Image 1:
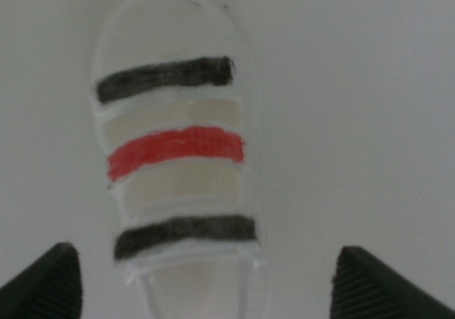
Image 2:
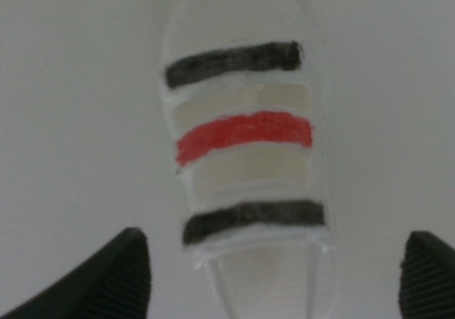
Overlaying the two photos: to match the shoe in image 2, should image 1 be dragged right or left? right
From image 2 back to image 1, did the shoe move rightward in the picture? no
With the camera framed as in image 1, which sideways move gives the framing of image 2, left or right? left
